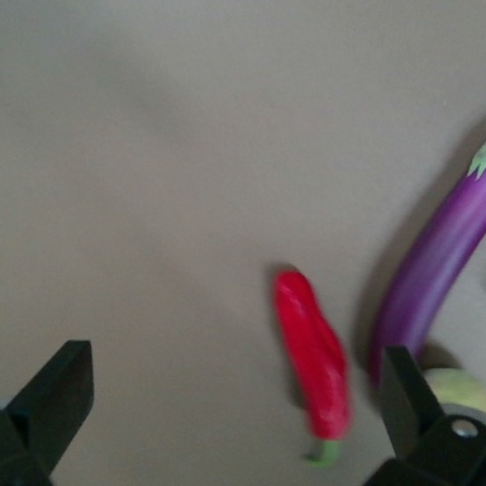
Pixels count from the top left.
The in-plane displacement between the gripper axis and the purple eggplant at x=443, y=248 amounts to 0.137 m right and 0.001 m up.
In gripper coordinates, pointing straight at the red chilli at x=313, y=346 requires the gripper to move down.
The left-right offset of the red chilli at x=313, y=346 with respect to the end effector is 0.044 m right.
